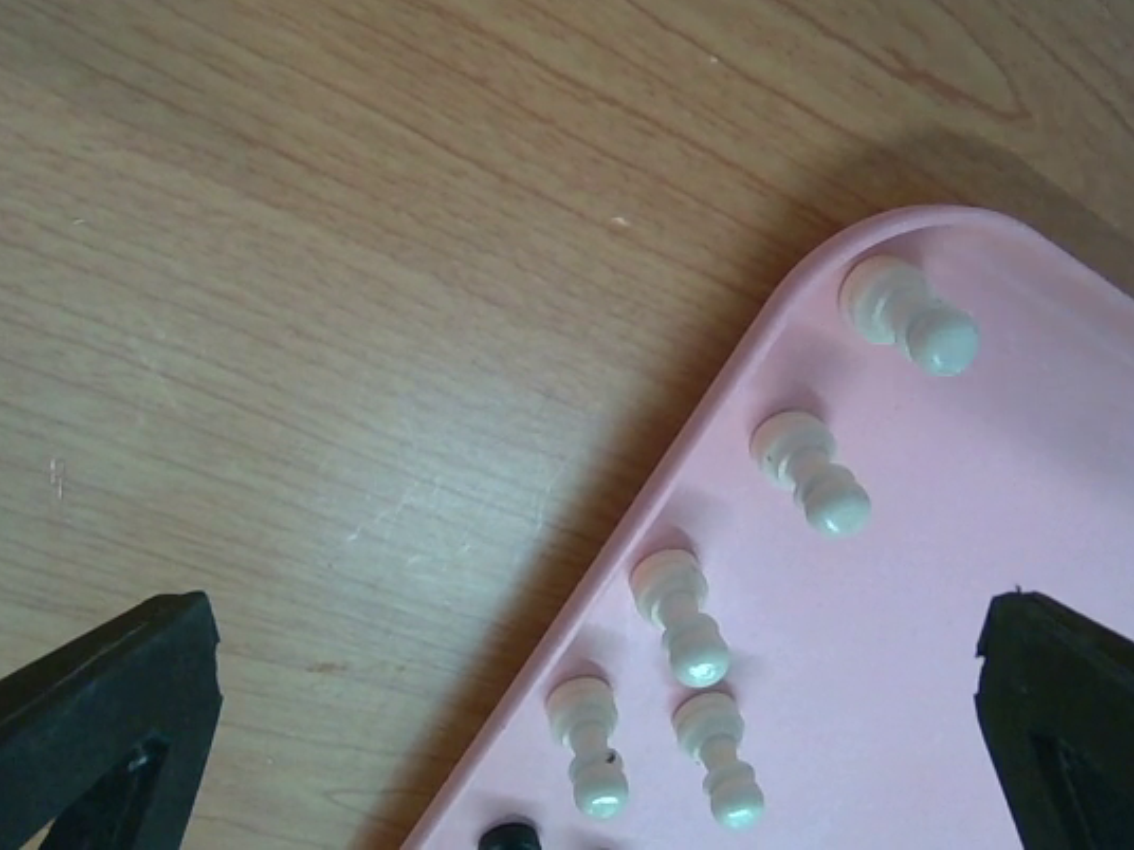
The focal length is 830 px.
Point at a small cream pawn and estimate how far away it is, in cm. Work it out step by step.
Pixel: (669, 584)
Edges: (657, 552), (702, 687)
Span in the image = sqrt((702 - 657)**2 + (687 - 552)**2) = 142 px
Physical span ~ 2.8 cm
Distance = focal length * physical span / span in the image = 830 * 2.8 / 142 = 16.4 cm
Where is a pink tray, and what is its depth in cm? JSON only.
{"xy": [1092, 470], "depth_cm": 18.8}
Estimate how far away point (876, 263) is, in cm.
15.1
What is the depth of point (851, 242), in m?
0.141
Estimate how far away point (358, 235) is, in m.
0.140
